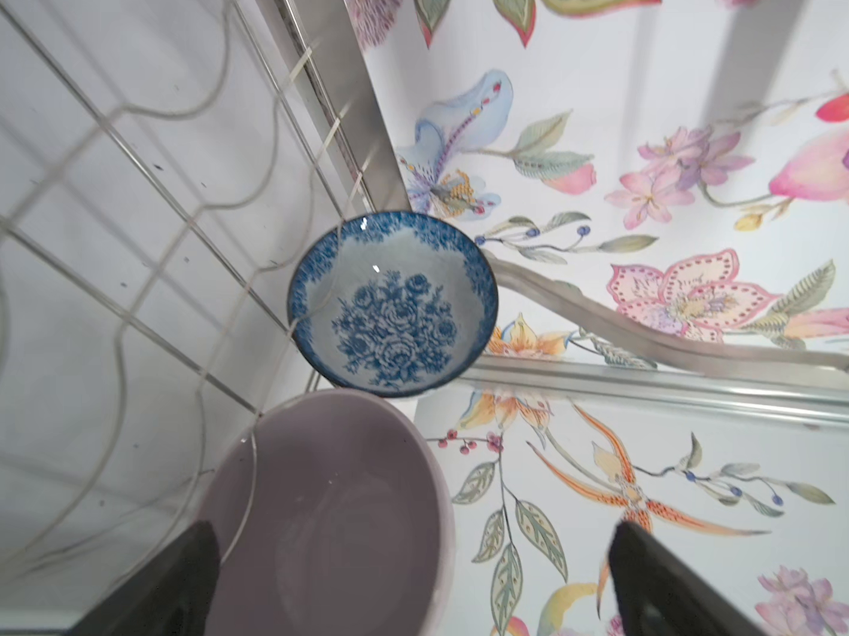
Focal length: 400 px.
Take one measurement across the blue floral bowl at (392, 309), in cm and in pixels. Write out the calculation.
Actual size ≈ 11.8 cm
Opposite edges: (287, 312), (497, 298)
Apparent size = sqrt((497 - 287)^2 + (312 - 298)^2) = 210 px
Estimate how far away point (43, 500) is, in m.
0.146
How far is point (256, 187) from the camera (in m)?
0.187
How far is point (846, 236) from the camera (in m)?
0.325
